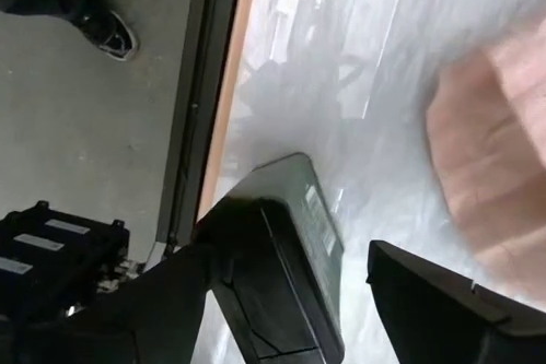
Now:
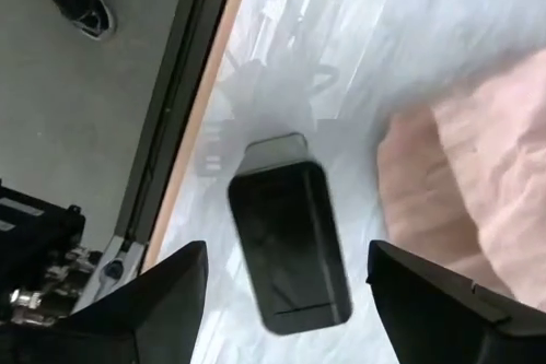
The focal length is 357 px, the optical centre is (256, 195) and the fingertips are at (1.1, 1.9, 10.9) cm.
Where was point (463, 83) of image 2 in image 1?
[523, 19]
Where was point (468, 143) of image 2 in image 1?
[539, 87]
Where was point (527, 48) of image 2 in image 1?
out of view
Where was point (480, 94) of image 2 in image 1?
out of view
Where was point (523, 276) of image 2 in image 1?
out of view
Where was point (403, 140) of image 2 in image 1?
[456, 98]
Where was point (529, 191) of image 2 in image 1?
out of view
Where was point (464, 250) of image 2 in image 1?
[544, 216]
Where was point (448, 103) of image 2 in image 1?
[508, 44]
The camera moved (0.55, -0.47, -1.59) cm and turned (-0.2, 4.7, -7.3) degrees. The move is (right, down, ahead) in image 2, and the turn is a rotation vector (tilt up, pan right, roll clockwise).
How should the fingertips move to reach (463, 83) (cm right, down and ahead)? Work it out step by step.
Match in image 1: (523, 19)
Lens distortion: small
Without the rotation = (523, 19) rotated by (0.2, -4.7, 7.3) degrees = (499, 59)
Shift in x = 499 - 463 = 36 px
Pixels from centre = 499 - 256 = 243 px
Depth = (focal length × move right - pixels from centre × move ahead) / shift = (357 × 0.55 - 243 × (-1.59)) / 36 = (196.35 - (-386.37)) / 36 = 582.72 / 36 = 16.2 cm
Right of the camera = (x - centre x) × depth / focal length = (463 - 256) × 16.2 / 357 = 9.4 cm
Down from the camera = (y - centre y) × depth / focal length = (83 - 195) × 16.2 / 357 = -5.1 cm
From the fingertips = (right, down, depth) - fingertips = (9.4, -5.1, 16.2) - (1.1, 1.9, 10.9) = (8.3, -7.0, 5.3) cm
Between the fingers? no
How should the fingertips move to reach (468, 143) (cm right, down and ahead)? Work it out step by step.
Match in image 1: (539, 87)
Lens distortion: small
Without the rotation = (539, 87) rotated by (0.2, -4.7, 7.3) degrees = (505, 125)
Shift in x = 505 - 468 = 37 px
Pixels from centre = 505 - 256 = 249 px
Depth = (focal length × move right - pixels from centre × move ahead) / shift = (357 × 0.55 - 249 × (-1.59)) / 37 = (196.35 - (-395.91)) / 37 = 592.26 / 37 = 16.0 cm
Right of the camera = (x - centre x) × depth / focal length = (468 - 256) × 16.0 / 357 = 9.5 cm
Down from the camera = (y - centre y) × depth / focal length = (143 - 195) × 16.0 / 357 = -2.3 cm
From the fingertips = (right, down, depth) - fingertips = (9.5, -2.3, 16.0) - (1.1, 1.9, 10.9) = (8.4, -4.2, 5.1) cm
Between the fingers? no
